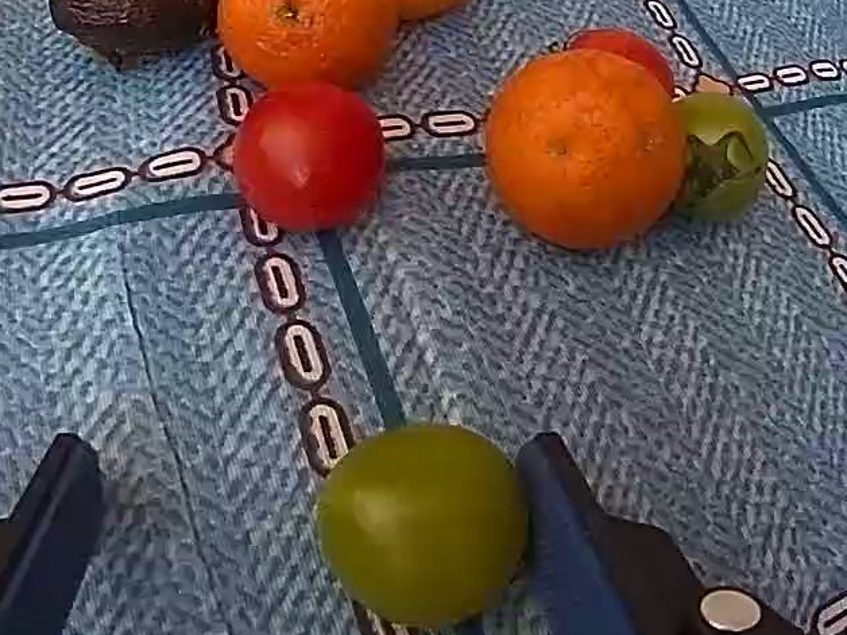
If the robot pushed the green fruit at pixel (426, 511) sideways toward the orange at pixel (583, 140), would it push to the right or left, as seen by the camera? right
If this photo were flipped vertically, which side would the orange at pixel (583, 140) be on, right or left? right
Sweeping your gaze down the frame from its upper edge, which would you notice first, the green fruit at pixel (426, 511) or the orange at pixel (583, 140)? the orange
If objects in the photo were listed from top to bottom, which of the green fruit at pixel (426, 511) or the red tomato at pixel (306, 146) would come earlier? the red tomato
